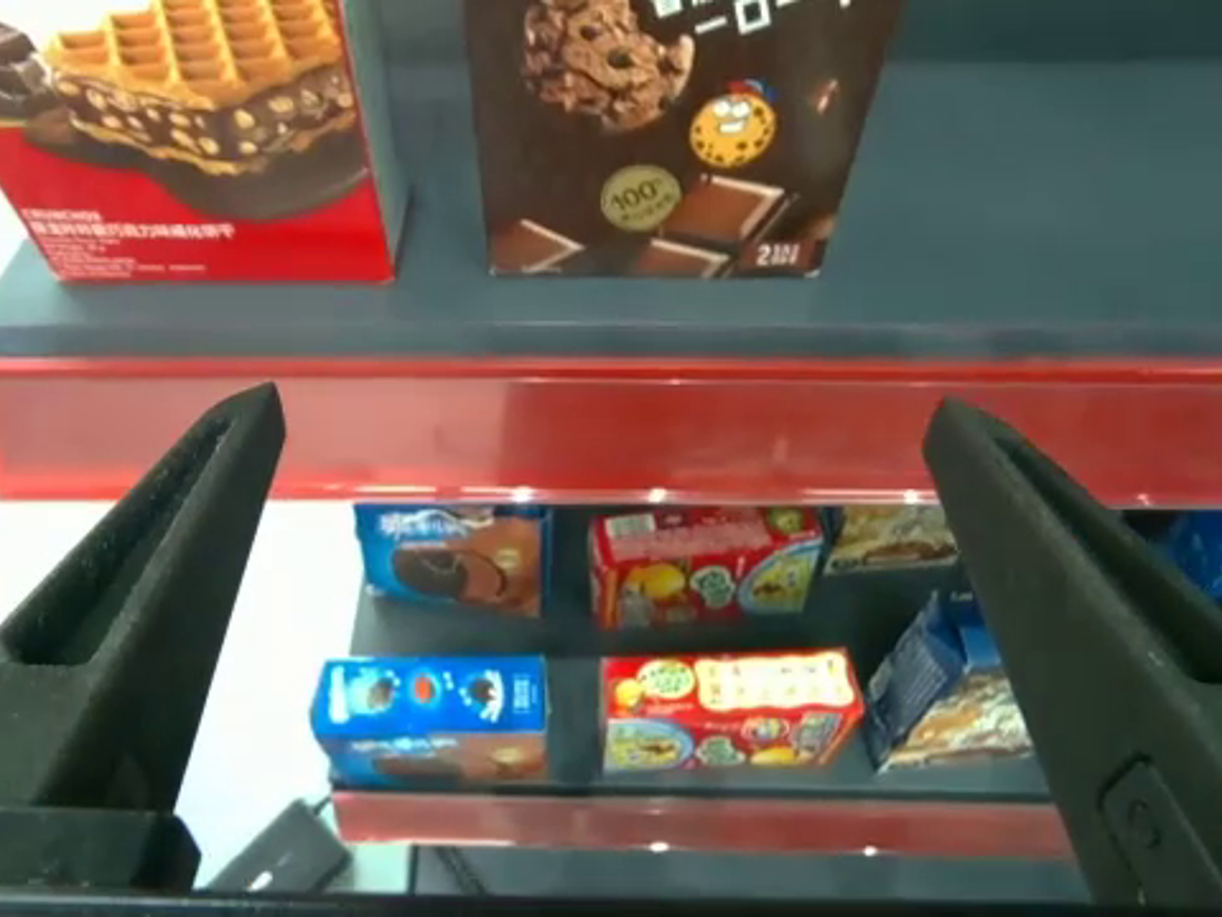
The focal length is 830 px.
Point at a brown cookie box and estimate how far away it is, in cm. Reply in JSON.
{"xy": [678, 128], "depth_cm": 17.4}
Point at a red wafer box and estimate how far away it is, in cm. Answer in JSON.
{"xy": [169, 128], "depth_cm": 17.5}
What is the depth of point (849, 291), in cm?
20.2
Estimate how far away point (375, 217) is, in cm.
19.5
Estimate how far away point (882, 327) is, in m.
0.194
